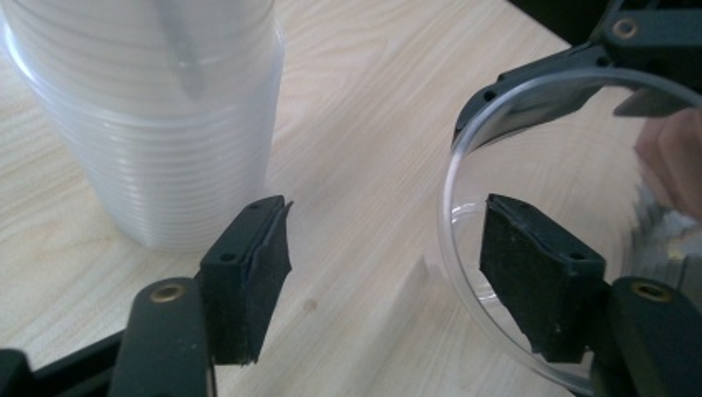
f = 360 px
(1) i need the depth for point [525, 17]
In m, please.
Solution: 0.393m
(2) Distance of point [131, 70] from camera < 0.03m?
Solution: no
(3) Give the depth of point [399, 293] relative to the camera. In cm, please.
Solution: 18.6cm
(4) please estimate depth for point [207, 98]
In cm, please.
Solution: 9.3cm
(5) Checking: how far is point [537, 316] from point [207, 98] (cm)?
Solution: 9.5cm
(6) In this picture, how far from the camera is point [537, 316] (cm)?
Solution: 7.8cm
